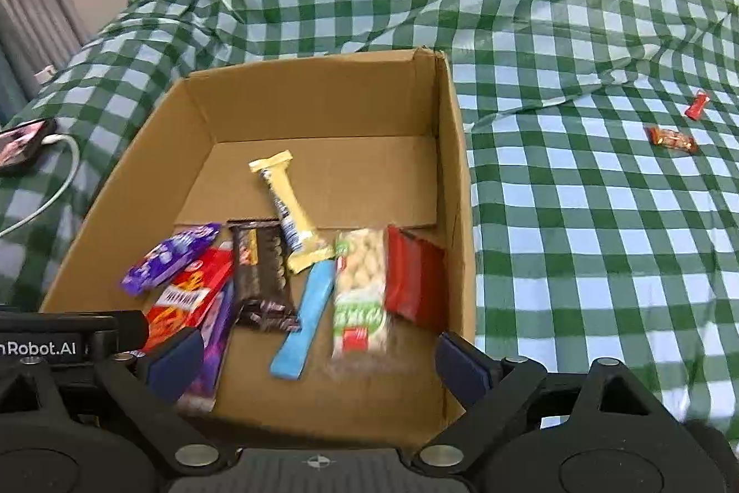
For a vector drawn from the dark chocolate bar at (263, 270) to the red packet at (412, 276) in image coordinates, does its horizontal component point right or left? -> Right
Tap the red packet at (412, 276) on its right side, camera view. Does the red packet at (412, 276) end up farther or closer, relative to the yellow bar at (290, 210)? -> Closer
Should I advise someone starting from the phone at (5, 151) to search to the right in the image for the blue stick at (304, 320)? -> Yes
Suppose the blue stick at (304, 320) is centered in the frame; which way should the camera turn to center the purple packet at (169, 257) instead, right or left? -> Left
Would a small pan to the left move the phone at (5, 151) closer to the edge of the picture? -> No
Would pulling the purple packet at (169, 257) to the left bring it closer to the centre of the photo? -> No
